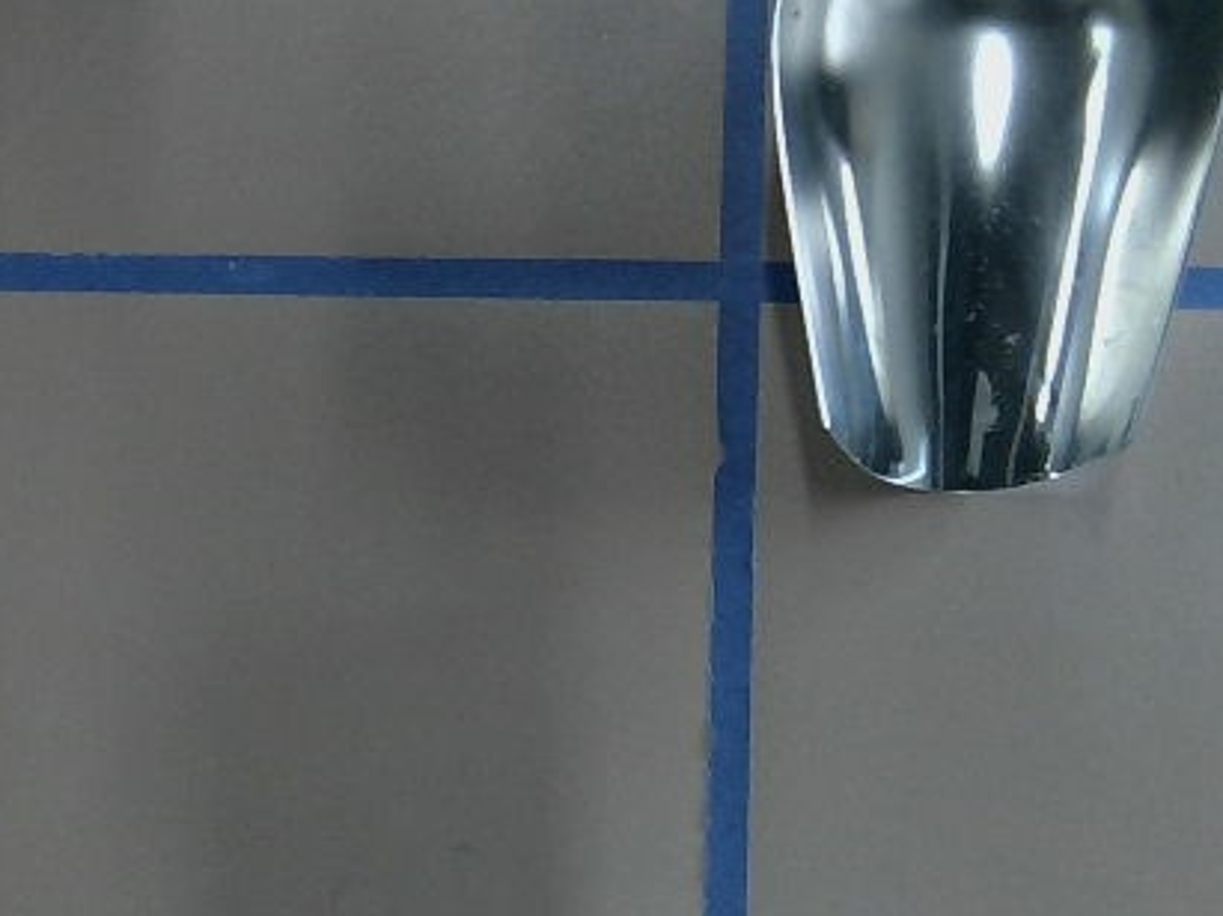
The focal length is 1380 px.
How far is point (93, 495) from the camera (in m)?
0.34
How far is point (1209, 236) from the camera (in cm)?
32.6
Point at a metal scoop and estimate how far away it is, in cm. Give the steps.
Location: (1010, 132)
Edges: (772, 110), (1221, 110)
Apparent size = 1221 - 772 = 449 px
Actual size ≈ 9.7 cm
Depth = focal length · actual size / apparent size = 1380 · 9.7 / 449 = 29.8 cm
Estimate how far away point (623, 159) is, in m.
0.34
